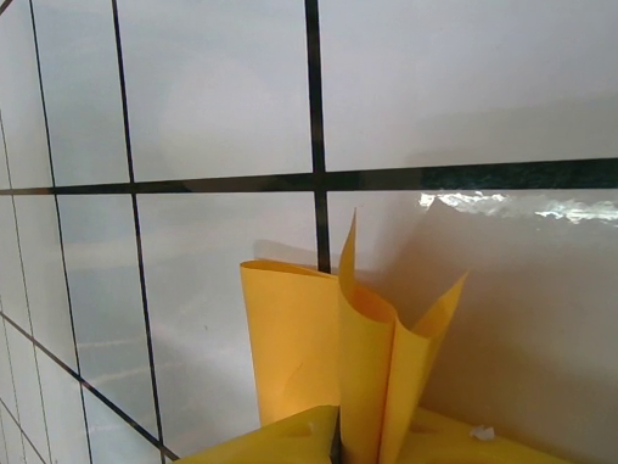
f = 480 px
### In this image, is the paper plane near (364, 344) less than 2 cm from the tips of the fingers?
no

